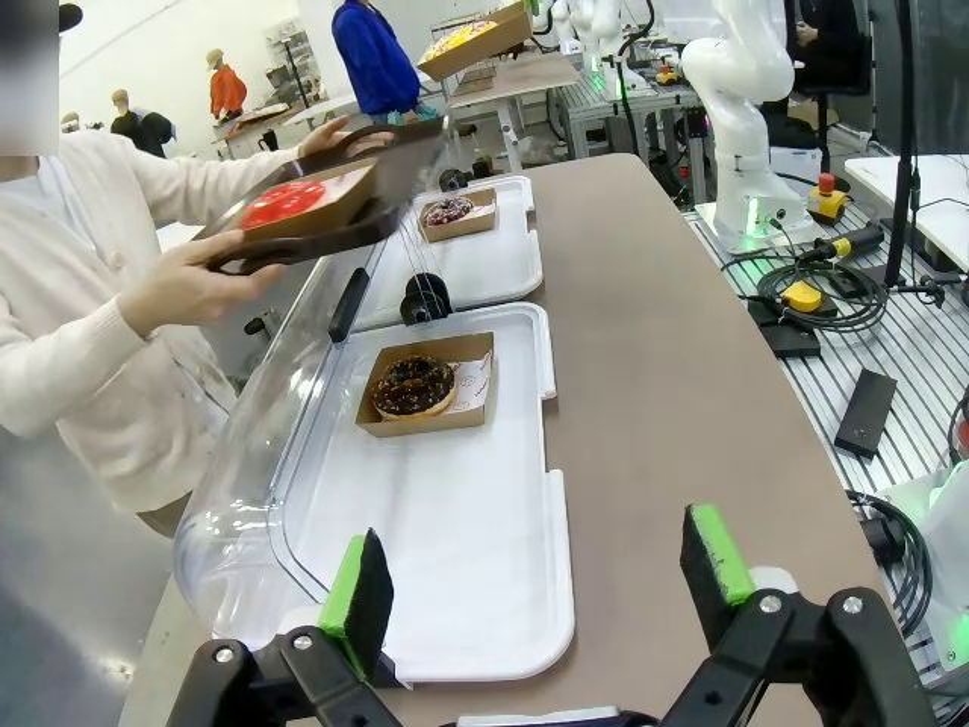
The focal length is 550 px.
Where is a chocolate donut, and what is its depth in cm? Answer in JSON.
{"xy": [415, 386], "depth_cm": 59.0}
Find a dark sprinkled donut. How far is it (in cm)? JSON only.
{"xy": [448, 211], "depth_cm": 94.2}
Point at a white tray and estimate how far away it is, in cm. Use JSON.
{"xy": [462, 506], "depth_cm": 48.3}
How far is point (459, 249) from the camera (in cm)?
88.4
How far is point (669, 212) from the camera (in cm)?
83.9
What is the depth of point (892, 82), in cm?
254.2
